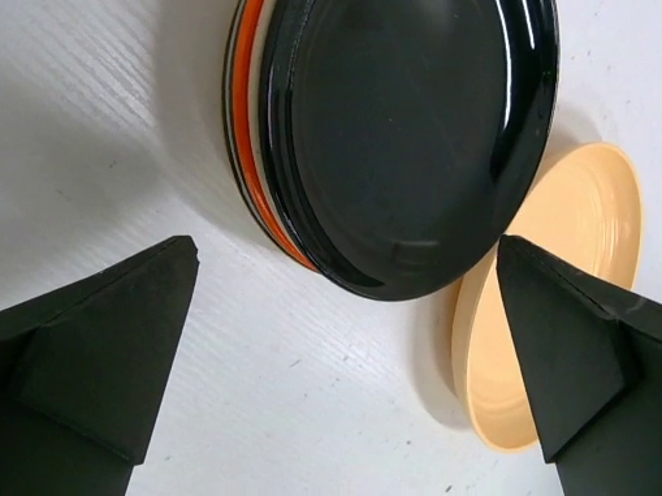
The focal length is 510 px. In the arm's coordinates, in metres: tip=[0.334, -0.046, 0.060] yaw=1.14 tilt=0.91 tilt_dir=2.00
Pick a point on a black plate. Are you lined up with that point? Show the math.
Black plate: at (409, 72)
Where the gripper would land if lowered vertically: (316, 235)
Error right in the image ~ 0.054 m
Error up in the image ~ 0.048 m
Image right, in the arm's axes = (cos(yaw), sin(yaw)) = (cos(1.14), sin(1.14)) = (0.418, 0.909)
Image up, in the arm's axes = (-sin(yaw), cos(yaw)) = (-0.909, 0.418)
Move = error right * image right + error up * image up = 0.054 * (0.418, 0.909) + 0.048 * (-0.909, 0.418) = (-0.021, 0.069) m
Target = tip + move = (0.334, -0.046) + (-0.021, 0.069) = (0.313, 0.023) m
Distance to move = sqrt((-0.021)**2 + 0.069**2) = 0.072 m
Lined up (within 0.02 m)? 0.072 >= 0.02, so no
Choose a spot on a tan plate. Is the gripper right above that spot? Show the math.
Tan plate: at (580, 212)
Where the gripper would land if lowered vertically: (316, 235)
Error right in the image ~ 0.237 m
Error up in the image ~ -0.047 m (as if seen from straight overhead; perspective puts the point's pixel above the landing spot)
Image right, in the arm's axes = (cos(yaw), sin(yaw)) = (cos(1.14), sin(1.14)) = (0.418, 0.909)
Image up, in the arm's axes = (-sin(yaw), cos(yaw)) = (-0.909, 0.418)
Move = error right * image right + error up * image up = 0.237 * (0.418, 0.909) + (-0.047) * (-0.909, 0.418) = (0.142, 0.196) m
Target = tip + move = (0.334, -0.046) + (0.142, 0.196) = (0.476, 0.150) m
Distance to move = sqrt(0.142**2 + 0.196**2) = 0.242 m
Lined up (within 0.02 m)? 0.242 >= 0.02, so no
